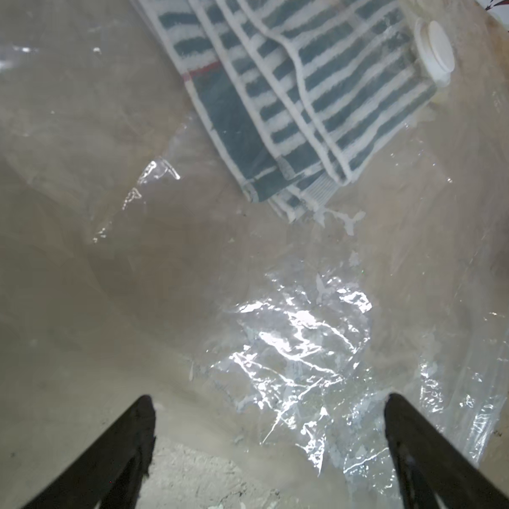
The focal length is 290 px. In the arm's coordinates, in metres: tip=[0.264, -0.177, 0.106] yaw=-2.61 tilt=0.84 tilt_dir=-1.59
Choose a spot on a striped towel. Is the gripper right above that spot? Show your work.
Striped towel: at (306, 82)
Spot straight below the gripper: (198, 369)
Gap right in the image ≈ 0.055 m
Gap up in the image ≈ 0.180 m
Image right, in the arm's axes = (cos(yaw), sin(yaw)) = (cos(-2.61), sin(-2.61)) = (-0.862, -0.507)
Image up, in the arm's axes = (-sin(yaw), cos(yaw)) = (0.507, -0.862)
Move = gap right * image right + gap up * image up = 0.055 * (-0.862, -0.507) + 0.180 * (0.507, -0.862) = (0.044, -0.183) m
Target = tip + move = (0.264, -0.177) + (0.044, -0.183) = (0.308, -0.360) m
Length of the move = sqrt(0.044^2 + (-0.183)^2) = 0.188 m
Lined up (within 0.02 m)? 0.188 >= 0.02, so no
